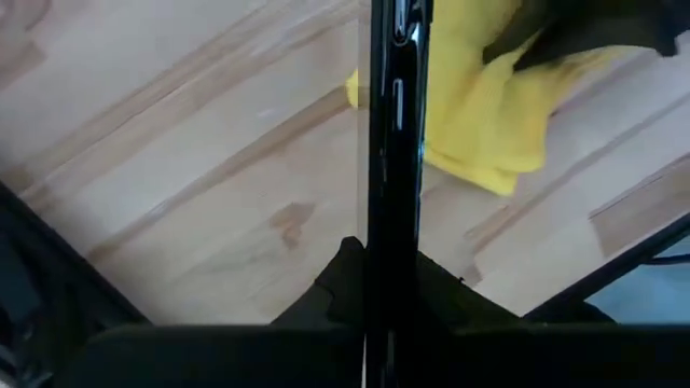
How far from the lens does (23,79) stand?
0.602ft

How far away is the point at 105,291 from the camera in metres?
0.219

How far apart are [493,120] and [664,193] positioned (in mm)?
170

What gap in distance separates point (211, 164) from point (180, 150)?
1.9cm

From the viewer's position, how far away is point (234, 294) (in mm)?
241

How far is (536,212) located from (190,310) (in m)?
0.259

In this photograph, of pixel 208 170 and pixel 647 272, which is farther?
pixel 647 272

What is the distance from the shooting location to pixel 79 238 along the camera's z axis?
0.699ft

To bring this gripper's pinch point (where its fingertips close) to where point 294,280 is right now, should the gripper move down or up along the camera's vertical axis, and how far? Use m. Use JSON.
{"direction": "down", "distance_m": 0.040}

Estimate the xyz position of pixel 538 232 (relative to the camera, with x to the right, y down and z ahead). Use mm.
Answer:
(145, 27, 264)

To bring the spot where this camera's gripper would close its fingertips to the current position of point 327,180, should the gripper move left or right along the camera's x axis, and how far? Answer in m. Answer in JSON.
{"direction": "left", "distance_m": 0.023}

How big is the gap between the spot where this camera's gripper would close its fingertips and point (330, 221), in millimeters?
128

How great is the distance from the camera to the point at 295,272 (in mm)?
243

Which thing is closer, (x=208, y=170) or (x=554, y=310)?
(x=208, y=170)

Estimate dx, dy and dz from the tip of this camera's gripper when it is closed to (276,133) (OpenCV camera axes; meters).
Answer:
(-0.053, -0.058, 0.103)

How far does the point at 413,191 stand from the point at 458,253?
0.654 ft

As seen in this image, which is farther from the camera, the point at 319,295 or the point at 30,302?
the point at 30,302

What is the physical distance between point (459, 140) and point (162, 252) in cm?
20.5

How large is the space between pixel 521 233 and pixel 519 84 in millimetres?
110

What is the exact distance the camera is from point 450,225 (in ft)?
0.822

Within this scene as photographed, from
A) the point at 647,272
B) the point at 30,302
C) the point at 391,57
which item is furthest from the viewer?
the point at 647,272

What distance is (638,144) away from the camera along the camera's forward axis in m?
0.254

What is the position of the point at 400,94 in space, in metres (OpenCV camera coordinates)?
(0.011, -0.021, 0.070)

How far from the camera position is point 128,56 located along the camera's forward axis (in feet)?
0.616

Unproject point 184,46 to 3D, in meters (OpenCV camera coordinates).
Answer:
(-0.090, -0.083, 0.190)

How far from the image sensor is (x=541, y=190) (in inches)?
9.97

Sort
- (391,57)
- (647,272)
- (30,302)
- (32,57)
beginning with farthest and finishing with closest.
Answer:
1. (647,272)
2. (30,302)
3. (32,57)
4. (391,57)
